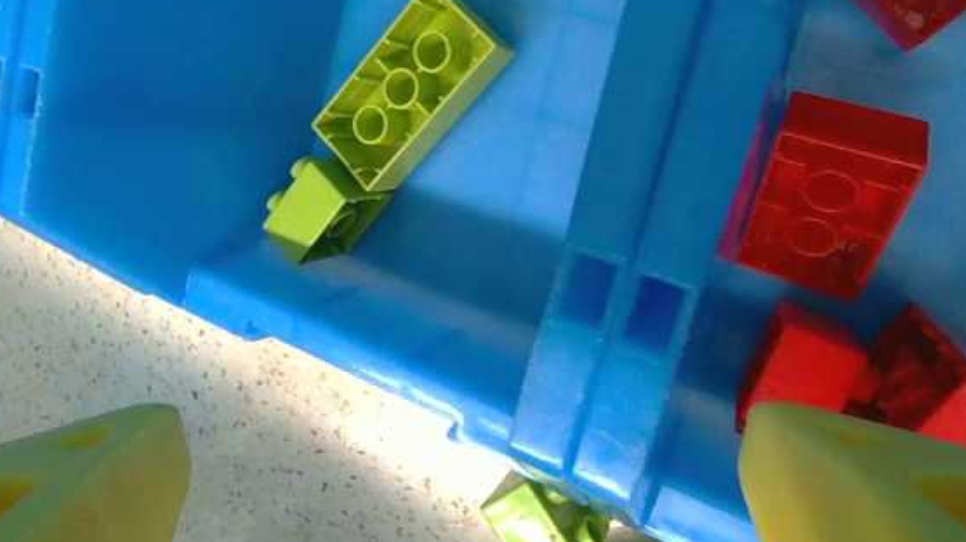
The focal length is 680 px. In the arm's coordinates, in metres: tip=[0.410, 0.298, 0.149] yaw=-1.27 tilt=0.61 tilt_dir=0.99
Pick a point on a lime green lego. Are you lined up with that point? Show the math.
Lime green lego: pixel (436, 59)
Spot straight below the gripper: (520, 388)
Offset right in the image ≈ -0.058 m
Offset up in the image ≈ 0.076 m
Image right, in the arm's axes = (cos(yaw), sin(yaw)) = (cos(-1.27), sin(-1.27)) = (0.296, -0.955)
Image up, in the arm's axes = (-sin(yaw), cos(yaw)) = (0.955, 0.296)
Move = offset right * image right + offset up * image up = -0.058 * (0.296, -0.955) + 0.076 * (0.955, 0.296) = (0.055, 0.078) m
Goal = tip + move = (0.410, 0.298) + (0.055, 0.078) = (0.465, 0.376) m
Distance to move = sqrt(0.055^2 + 0.078^2) = 0.095 m
Lined up (within 0.02 m)? 0.095 >= 0.02, so no
